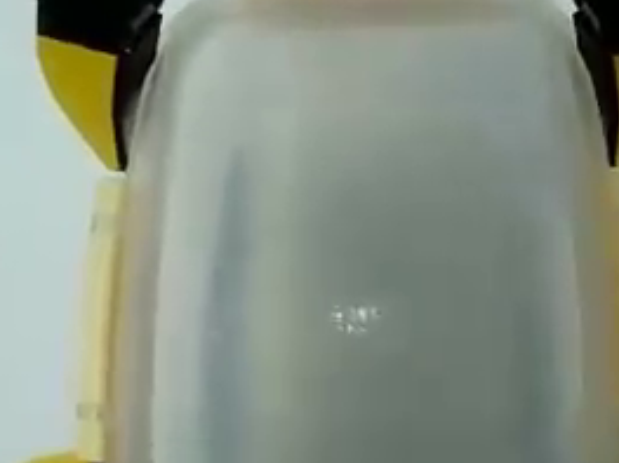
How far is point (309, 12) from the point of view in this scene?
15.6cm

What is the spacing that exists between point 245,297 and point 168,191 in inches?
1.67

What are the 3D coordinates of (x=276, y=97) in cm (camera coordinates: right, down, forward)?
(-1.1, -4.2, 15.5)

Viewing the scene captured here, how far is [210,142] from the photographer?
0.513 feet

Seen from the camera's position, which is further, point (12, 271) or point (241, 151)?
point (12, 271)

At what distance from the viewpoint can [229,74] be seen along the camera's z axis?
15.9 centimetres

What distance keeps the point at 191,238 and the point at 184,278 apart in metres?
0.012

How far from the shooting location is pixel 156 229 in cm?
15.2

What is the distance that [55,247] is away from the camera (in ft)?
0.630

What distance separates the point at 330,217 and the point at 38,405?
5.63 inches

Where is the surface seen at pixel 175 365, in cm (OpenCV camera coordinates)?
(-4.1, 4.0, 14.3)

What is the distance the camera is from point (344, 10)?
0.508ft

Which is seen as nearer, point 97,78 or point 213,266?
point 97,78

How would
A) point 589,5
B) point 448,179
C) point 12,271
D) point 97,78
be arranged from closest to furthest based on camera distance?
point 589,5, point 97,78, point 448,179, point 12,271

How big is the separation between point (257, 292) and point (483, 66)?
100 millimetres

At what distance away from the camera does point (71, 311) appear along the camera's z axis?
0.597 ft

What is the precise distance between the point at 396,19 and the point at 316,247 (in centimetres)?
7.9

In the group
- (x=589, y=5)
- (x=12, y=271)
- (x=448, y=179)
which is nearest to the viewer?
(x=589, y=5)

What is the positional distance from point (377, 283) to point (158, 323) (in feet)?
0.222

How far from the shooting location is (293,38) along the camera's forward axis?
0.515 feet

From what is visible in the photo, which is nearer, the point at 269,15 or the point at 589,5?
the point at 589,5

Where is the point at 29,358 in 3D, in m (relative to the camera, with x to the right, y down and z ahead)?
(-0.119, 0.052, 0.180)

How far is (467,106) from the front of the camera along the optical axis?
0.481 feet
